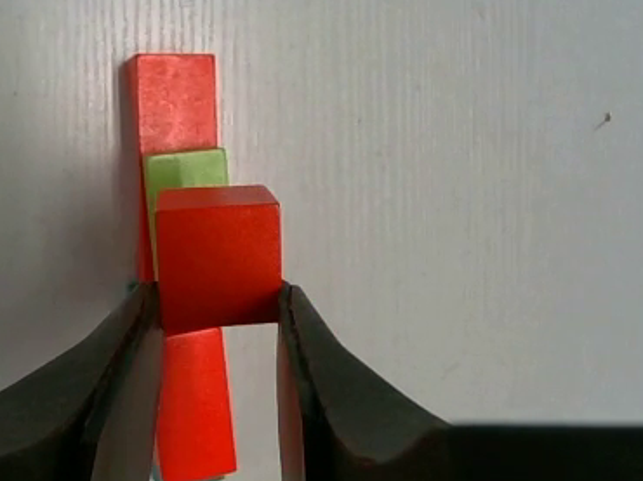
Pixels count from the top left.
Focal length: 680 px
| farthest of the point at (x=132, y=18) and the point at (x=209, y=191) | the point at (x=132, y=18) |
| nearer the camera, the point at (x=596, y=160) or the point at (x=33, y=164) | the point at (x=33, y=164) |
